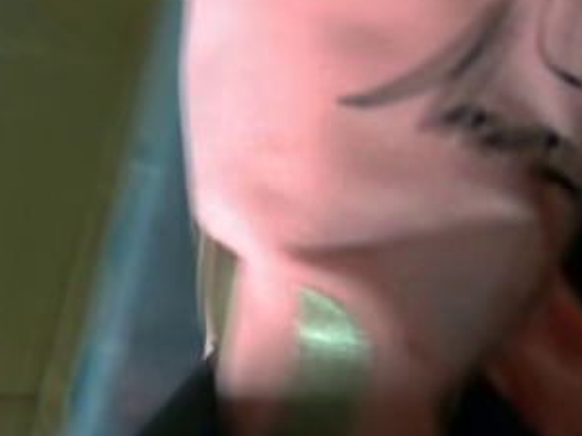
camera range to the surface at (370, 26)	8.5 cm.
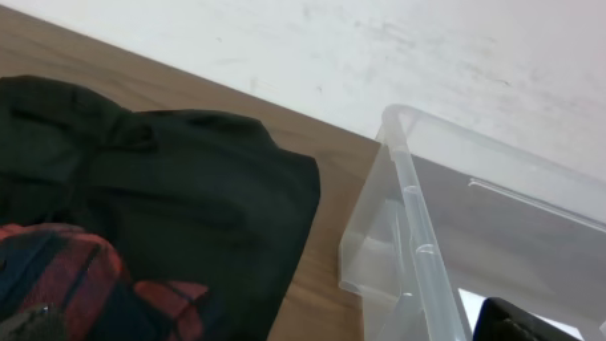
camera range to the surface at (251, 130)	43.5 cm.
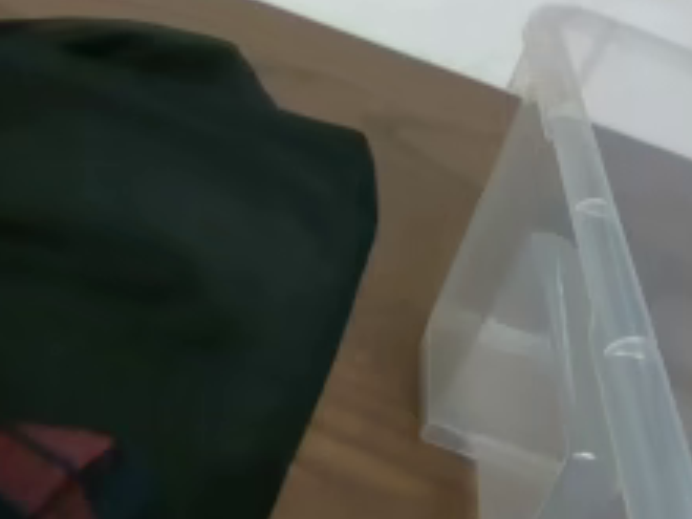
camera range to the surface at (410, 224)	47.2 cm.
